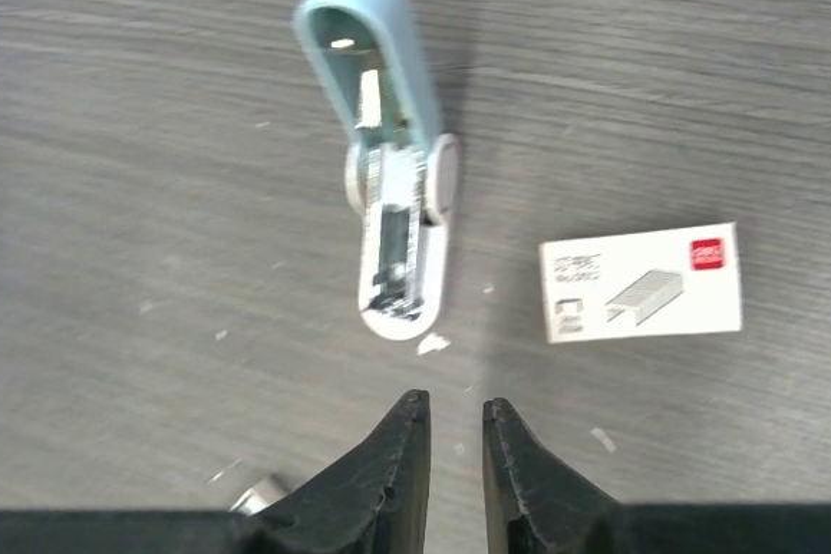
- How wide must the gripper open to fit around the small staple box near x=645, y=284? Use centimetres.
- Around 2.8 centimetres.
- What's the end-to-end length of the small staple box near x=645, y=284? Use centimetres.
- Around 5.3 centimetres.
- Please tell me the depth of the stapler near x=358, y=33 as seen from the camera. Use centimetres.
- Around 13.7 centimetres.
